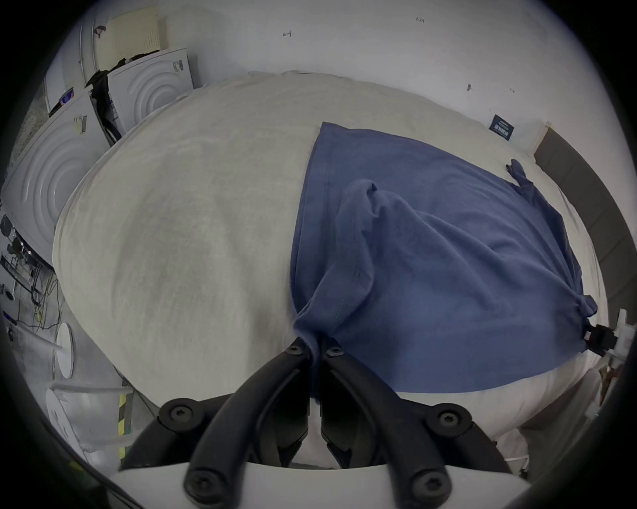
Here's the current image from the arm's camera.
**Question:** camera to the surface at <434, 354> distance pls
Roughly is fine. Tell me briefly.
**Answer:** Depth: 11 cm.

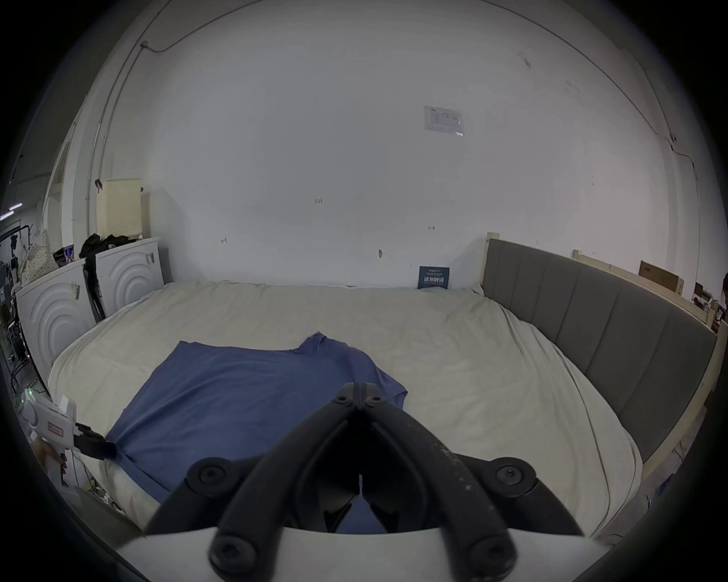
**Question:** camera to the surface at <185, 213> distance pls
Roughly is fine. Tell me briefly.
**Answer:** Depth: 111 cm.

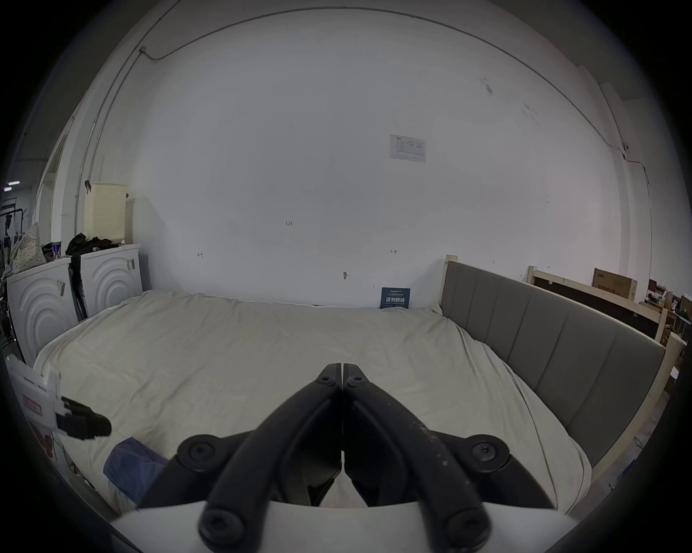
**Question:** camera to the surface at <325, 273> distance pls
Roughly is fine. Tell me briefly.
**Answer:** Depth: 118 cm.

